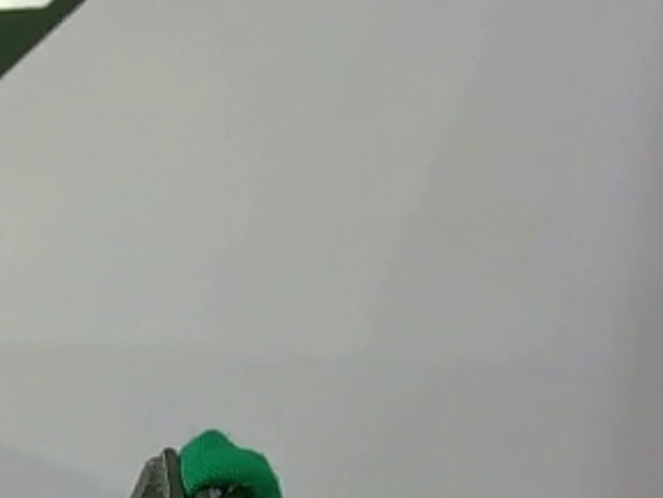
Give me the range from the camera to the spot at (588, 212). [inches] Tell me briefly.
31.7 inches.
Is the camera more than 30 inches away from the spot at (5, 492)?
Yes.
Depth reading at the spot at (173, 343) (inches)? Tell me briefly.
That's 35.8 inches.
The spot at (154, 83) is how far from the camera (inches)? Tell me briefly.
It's 33.0 inches away.
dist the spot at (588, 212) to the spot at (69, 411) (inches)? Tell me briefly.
22.2 inches
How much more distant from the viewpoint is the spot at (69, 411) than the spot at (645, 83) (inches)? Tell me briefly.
7.2 inches more distance.
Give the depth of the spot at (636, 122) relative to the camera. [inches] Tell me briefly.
30.7 inches from the camera.
